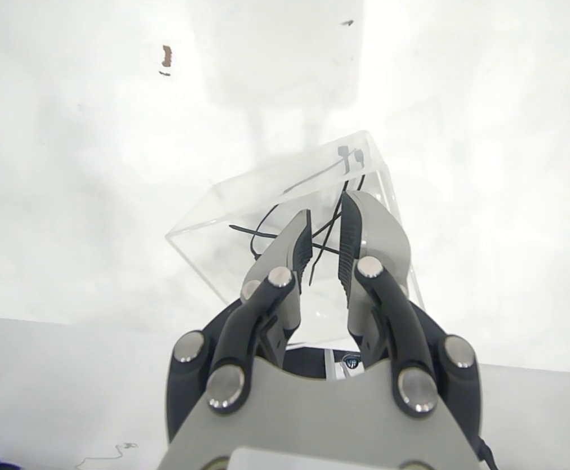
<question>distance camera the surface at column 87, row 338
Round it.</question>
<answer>1.73 m.</answer>
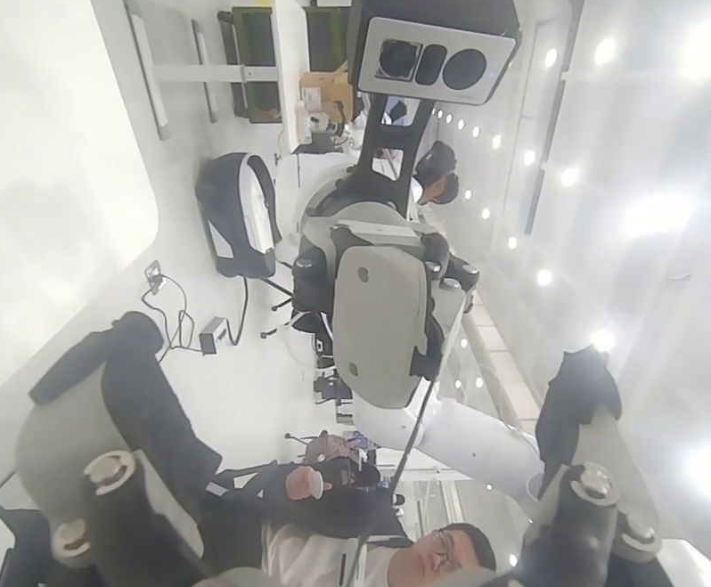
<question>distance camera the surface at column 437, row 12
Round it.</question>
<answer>0.17 m.</answer>
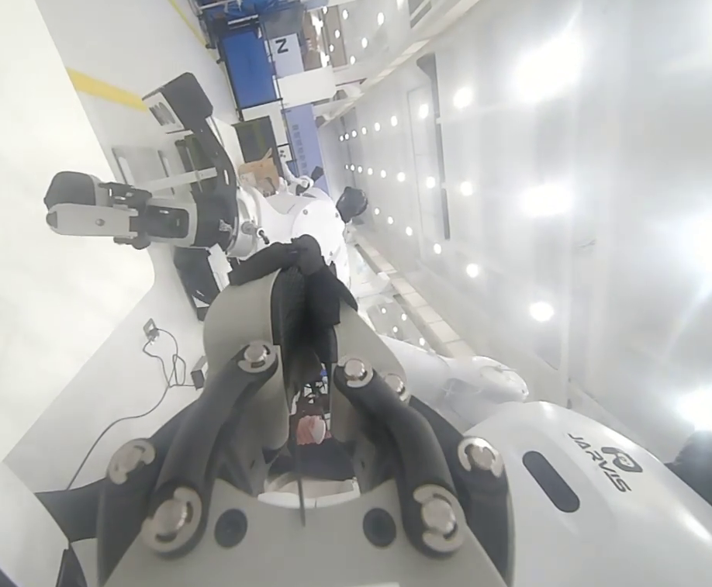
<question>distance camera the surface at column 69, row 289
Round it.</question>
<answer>0.42 m.</answer>
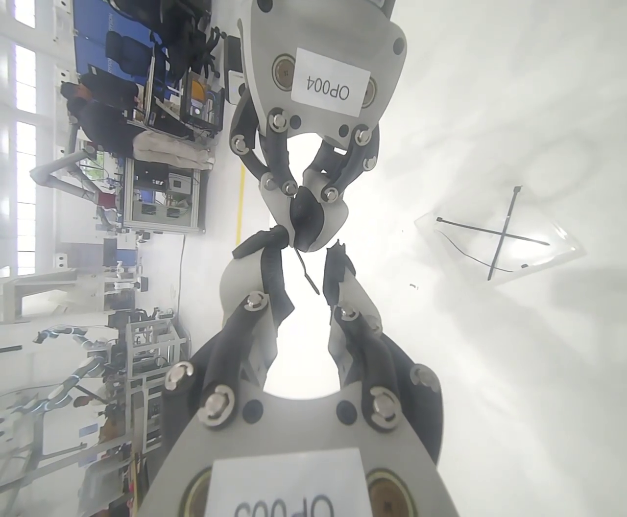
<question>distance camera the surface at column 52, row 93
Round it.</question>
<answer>3.48 m.</answer>
